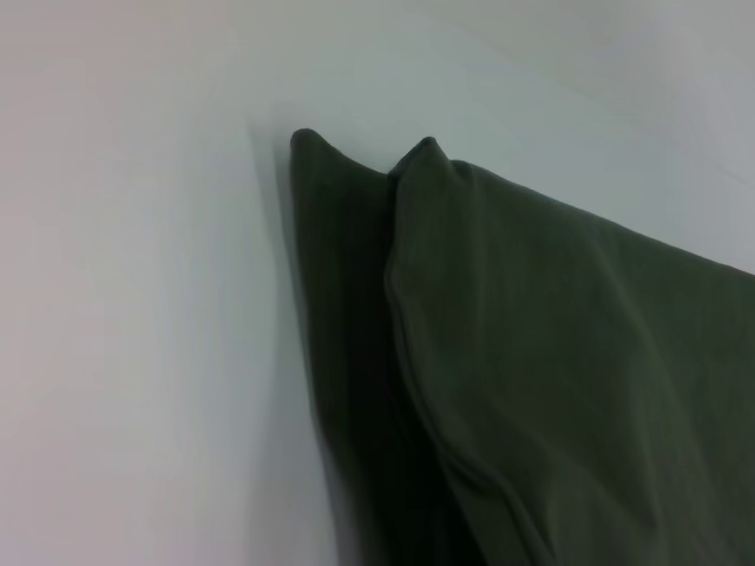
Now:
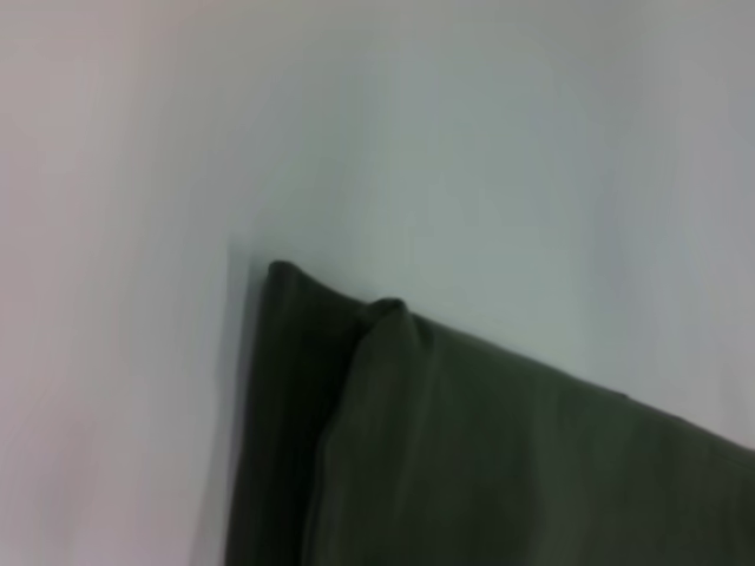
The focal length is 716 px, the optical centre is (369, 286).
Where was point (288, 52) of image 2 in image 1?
[224, 168]
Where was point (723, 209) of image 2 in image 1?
out of view
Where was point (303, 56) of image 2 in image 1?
[245, 167]
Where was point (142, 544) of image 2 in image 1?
out of view
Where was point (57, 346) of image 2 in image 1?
out of view
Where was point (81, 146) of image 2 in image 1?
out of view
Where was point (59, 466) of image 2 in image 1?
out of view
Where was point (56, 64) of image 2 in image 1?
out of view
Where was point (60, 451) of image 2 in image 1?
out of view
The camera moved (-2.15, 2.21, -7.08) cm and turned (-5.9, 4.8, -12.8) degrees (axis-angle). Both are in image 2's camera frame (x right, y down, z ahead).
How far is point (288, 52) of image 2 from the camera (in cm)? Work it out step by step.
Same point in image 1: (224, 168)
Lens distortion: small
Without the rotation = (224, 168) rotated by (5.9, -4.8, 12.8) degrees = (196, 50)
Shift in x = 196 - 288 = -92 px
Pixels from centre = 196 - 369 = -173 px
Depth = (focal length * move right - pixels from centre * move ahead) / shift = (716 * (-2.15) - (-173) * (-7.08)) / (-92) = (-1539.4 - 1224.84) / (-92) = -2764.24 / (-92) = 30.0 cm
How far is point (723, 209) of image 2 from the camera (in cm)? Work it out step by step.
Same point in image 1: out of view, so can't triangulate
Depth by eye ~ 65.1 cm
